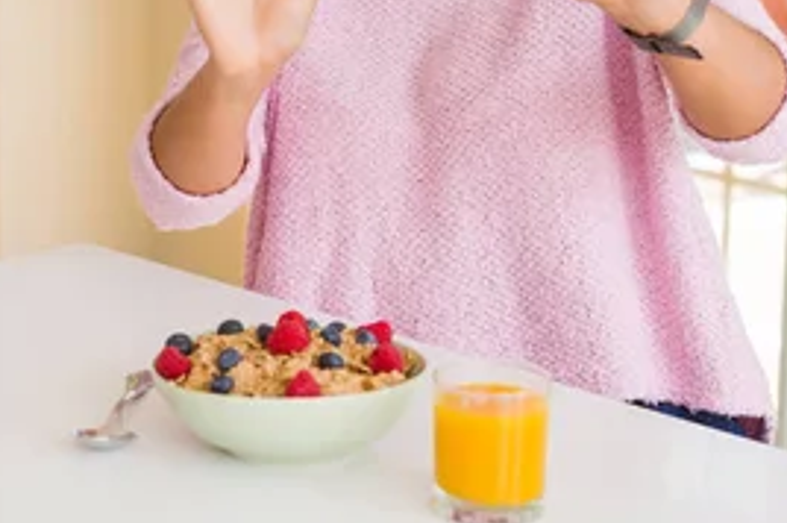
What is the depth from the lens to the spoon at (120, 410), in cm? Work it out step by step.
Opposite edges: (152, 372), (85, 448)
True size parallel to the image plane: about 7.1 cm
Apparent size = sqrt((152 - 85)^2 + (448 - 372)^2) = 101 px
Focal length: about 2260 px
Depth = focal length * true size / apparent size = 2260 * 7.1 / 101 = 158.9 cm
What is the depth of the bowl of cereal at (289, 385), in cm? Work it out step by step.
Opposite edges: (150, 371), (427, 371)
True size parallel to the image plane: about 18.8 cm
Apparent size = 427 - 150 = 277 px
Depth = focal length * true size / apparent size = 2260 * 18.8 / 277 = 153.4 cm
